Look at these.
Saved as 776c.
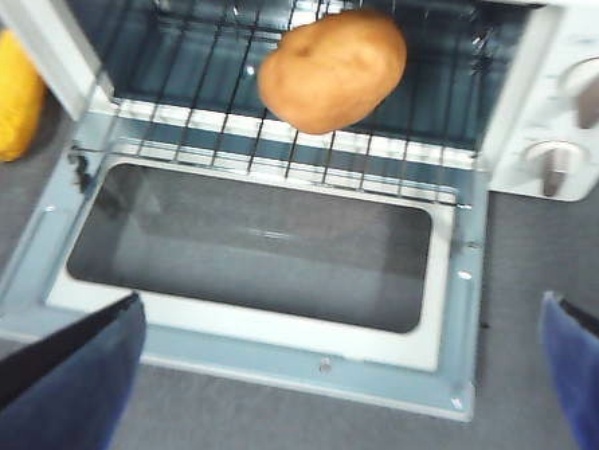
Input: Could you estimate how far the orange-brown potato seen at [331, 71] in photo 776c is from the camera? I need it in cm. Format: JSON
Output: {"answer_cm": 33.2}
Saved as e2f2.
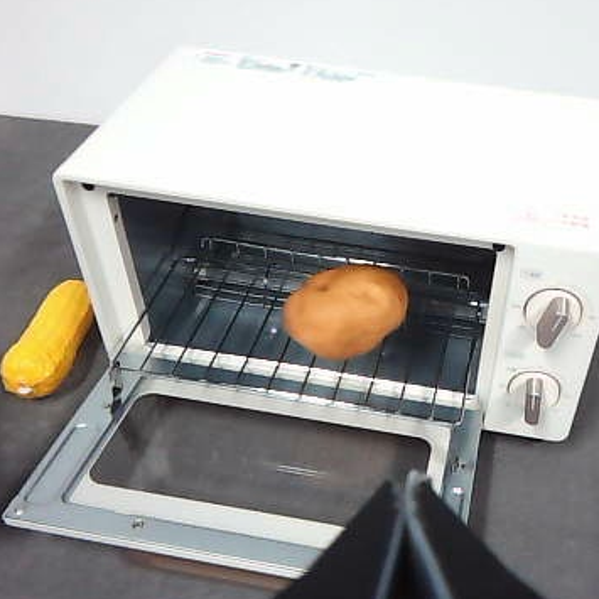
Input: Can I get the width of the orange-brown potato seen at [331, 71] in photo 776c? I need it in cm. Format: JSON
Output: {"answer_cm": 6.3}
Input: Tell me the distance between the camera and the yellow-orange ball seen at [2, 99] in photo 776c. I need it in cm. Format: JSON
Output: {"answer_cm": 43.2}
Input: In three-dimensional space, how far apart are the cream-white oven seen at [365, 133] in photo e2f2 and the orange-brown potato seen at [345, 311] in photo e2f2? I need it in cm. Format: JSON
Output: {"answer_cm": 12.8}
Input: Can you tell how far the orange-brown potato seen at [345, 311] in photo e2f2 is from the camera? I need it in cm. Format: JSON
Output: {"answer_cm": 51.4}
